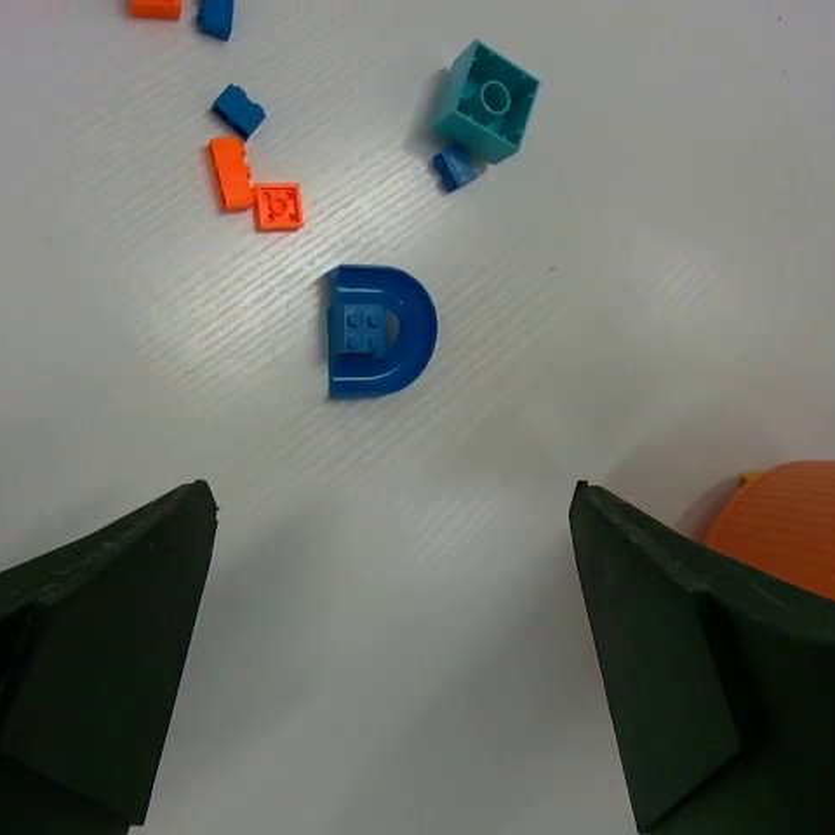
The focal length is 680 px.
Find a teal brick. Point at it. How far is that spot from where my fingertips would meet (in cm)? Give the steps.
Where the fingertips would meet: pixel (389, 503), depth ~ 14.9 cm
Teal brick: pixel (489, 96), depth ~ 26.8 cm
Ahead = object depth - fingertip depth = 26.8 - 14.9 = 11.9 cm
Right of the fingertips ~ 3.4 cm
Down from the fingertips ~ -14.6 cm
Distance = sqrt(ahead**2 + right**2 + down**2) = sqrt(11.9**2 + 3.4**2 + (-14.6)**2) = 19.1 cm
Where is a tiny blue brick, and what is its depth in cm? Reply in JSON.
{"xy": [237, 112], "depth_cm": 23.7}
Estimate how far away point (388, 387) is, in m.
0.260
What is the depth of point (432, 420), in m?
0.278
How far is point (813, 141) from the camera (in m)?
0.371
